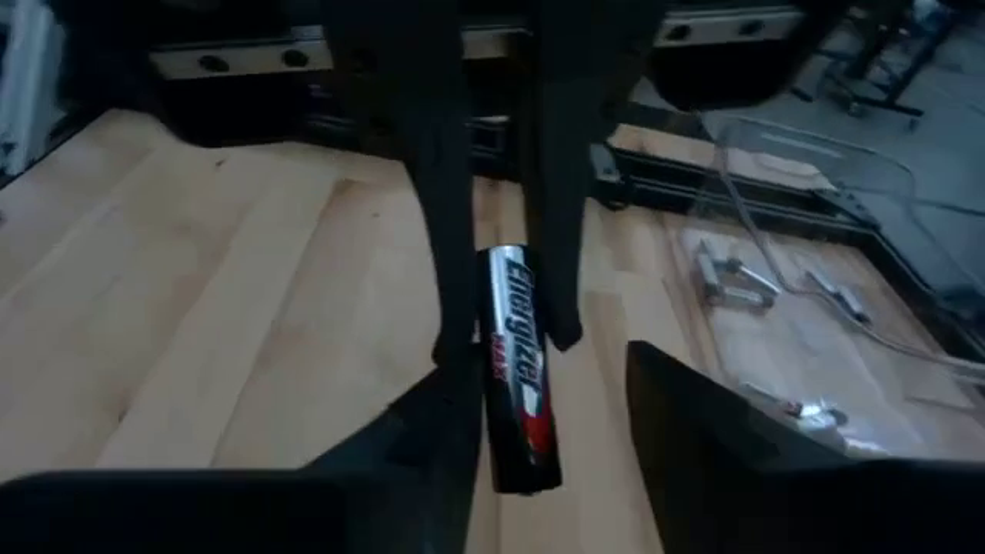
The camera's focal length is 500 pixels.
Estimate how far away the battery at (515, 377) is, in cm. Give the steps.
Actual size ≈ 4.9 cm
Opposite edges: (499, 246), (529, 493)
Apparent size = √((529 - 499)² + (493 - 246)²) = 249 px
Distance from the camera = focal length · actual size / apparent size = 500 · 4.9 / 249 = 9.8 cm
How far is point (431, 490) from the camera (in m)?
0.06
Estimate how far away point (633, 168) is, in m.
0.49
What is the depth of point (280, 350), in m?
0.28
